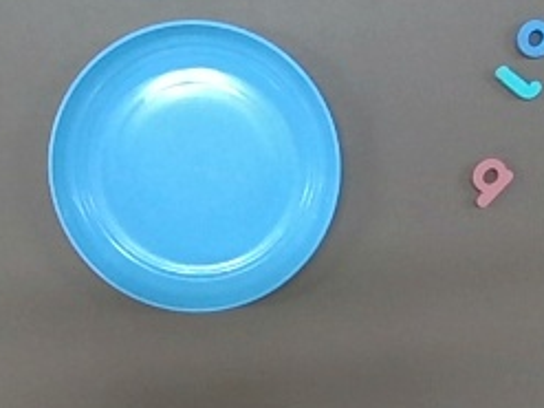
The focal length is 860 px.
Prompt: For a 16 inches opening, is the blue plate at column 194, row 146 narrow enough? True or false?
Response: true

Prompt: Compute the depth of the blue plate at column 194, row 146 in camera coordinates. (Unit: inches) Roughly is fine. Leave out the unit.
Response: 23

